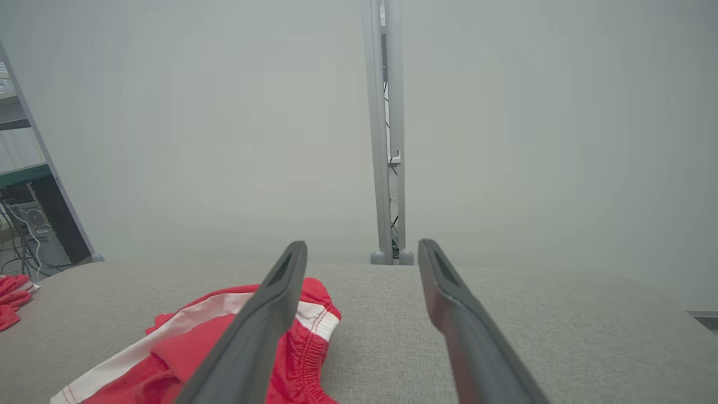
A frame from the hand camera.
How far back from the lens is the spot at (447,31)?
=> approx. 55.0 cm
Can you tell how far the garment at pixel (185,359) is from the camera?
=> approx. 20.1 cm
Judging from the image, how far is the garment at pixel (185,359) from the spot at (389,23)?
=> approx. 66.2 cm
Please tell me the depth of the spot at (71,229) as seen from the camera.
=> approx. 130.3 cm
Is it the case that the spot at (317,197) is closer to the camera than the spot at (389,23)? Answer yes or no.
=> no
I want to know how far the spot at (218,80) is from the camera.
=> approx. 65.1 cm
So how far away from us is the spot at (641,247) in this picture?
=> approx. 62.6 cm
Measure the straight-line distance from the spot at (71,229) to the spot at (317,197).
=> approx. 142.6 cm
